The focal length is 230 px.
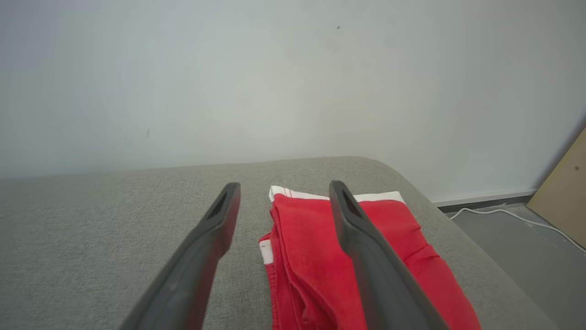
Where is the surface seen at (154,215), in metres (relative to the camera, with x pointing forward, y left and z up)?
(0.222, 0.138, -0.032)

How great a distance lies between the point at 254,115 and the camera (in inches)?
17.48

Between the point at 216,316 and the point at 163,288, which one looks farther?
the point at 216,316

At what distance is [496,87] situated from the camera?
19.78 inches

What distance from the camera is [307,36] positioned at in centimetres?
39.0

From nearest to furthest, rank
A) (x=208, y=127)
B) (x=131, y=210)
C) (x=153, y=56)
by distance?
(x=131, y=210), (x=153, y=56), (x=208, y=127)

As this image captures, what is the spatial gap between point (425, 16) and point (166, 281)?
54.6cm

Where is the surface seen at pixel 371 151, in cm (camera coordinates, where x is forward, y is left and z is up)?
(53.1, -18.1, 7.7)

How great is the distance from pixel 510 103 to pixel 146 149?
2.753 ft

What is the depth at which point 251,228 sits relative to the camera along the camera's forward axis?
0.224m

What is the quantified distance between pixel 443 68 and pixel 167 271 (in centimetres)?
58.4

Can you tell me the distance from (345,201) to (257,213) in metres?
0.163

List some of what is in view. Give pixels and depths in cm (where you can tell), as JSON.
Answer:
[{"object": "white cable", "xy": [501, 210]}, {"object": "plain white wall", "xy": [274, 82], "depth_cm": 42.0}, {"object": "tan board", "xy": [565, 193]}]

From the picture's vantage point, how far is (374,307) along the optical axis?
6.3cm

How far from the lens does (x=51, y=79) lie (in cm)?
35.1

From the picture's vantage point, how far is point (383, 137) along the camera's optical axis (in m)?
0.516

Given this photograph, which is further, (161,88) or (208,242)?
(161,88)

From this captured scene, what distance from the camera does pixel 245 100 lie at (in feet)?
1.403
